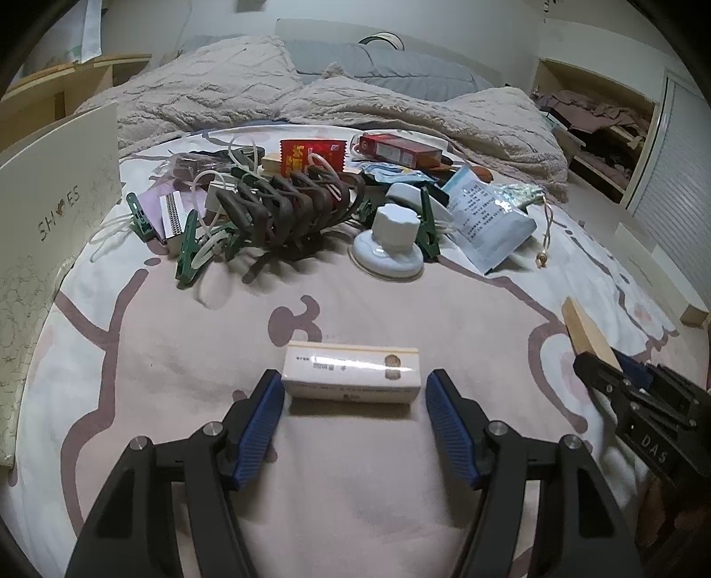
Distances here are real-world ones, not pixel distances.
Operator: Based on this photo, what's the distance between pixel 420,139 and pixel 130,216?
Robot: about 46 cm
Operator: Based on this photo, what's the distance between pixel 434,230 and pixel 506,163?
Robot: about 41 cm
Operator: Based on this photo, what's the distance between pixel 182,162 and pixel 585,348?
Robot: about 37 cm
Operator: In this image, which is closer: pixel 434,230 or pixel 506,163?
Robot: pixel 434,230
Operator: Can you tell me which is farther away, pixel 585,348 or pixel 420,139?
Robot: pixel 420,139
